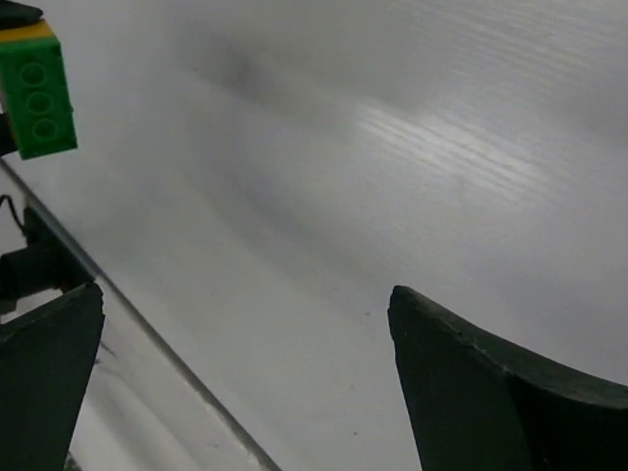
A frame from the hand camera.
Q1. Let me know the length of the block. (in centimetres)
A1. 7

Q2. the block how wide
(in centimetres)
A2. 3

